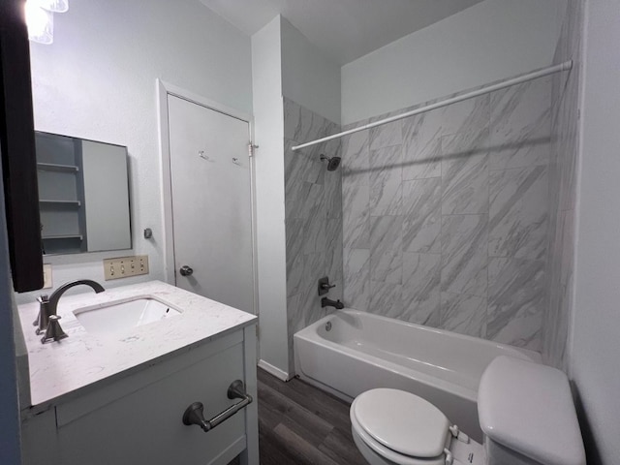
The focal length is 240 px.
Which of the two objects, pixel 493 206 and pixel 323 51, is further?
pixel 323 51

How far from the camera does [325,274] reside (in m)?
2.19

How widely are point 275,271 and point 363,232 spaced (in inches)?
35.8

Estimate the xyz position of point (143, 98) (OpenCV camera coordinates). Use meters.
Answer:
(-0.96, -0.78, 1.40)

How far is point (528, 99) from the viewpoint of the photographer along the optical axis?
1542 millimetres

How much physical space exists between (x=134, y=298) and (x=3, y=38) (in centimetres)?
113

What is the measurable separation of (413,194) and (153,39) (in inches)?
80.0

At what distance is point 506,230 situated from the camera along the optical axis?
1.63 metres

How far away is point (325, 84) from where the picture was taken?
2170 mm

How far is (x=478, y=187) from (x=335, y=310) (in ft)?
5.05

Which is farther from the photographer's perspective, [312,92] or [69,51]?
[312,92]

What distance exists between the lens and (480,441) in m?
1.22

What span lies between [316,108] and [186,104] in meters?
1.03

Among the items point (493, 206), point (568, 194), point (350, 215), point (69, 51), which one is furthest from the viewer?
point (350, 215)

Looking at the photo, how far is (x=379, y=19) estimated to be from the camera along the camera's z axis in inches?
70.9

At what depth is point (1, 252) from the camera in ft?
0.83

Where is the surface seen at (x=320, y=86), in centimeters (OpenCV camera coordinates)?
(9, -128, 212)

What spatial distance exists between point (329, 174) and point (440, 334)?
1592mm

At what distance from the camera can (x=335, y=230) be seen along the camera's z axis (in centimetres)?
232

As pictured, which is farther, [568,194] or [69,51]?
[69,51]

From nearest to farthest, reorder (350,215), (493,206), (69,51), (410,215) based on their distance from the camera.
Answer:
(69,51) < (493,206) < (410,215) < (350,215)

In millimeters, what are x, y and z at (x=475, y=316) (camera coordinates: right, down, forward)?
(1204, 611, 1754)

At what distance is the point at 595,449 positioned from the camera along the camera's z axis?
0.60 meters
